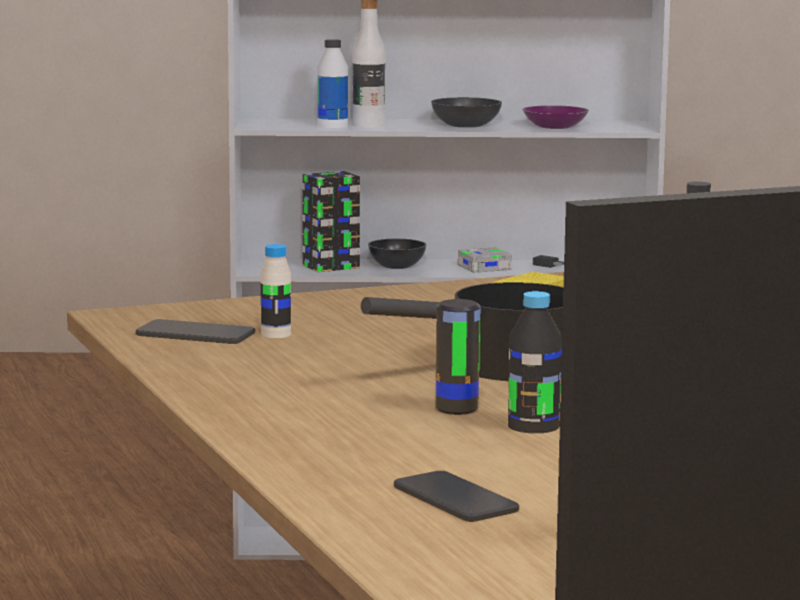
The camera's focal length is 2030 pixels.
In this picture, how far from the camera is the spot at pixel 579,205? Round it.

1.4m.

Looking at this photo, what's the depth of the can at 457,356? Round it.

2.4m.

Where along the depth axis is the bottle at 534,369, counting from the camera? Round it.

2.4m.

What's the distance from my viewpoint to the phone at 456,495? Round it.

2.1m.

